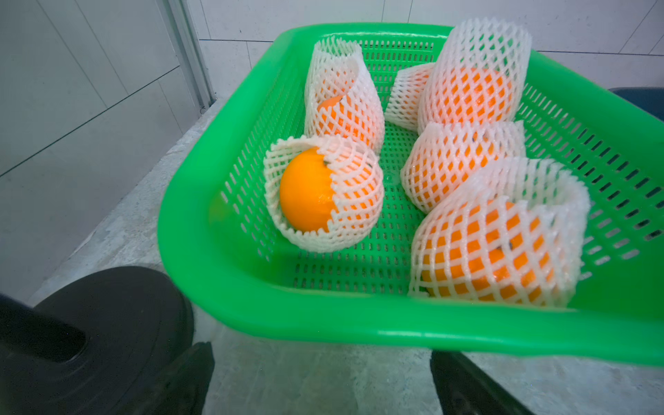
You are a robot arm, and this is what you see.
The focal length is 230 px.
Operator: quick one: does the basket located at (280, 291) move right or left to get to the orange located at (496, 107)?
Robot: right
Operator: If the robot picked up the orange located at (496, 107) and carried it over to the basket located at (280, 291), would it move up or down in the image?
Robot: down
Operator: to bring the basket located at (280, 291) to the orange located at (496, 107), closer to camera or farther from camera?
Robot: farther
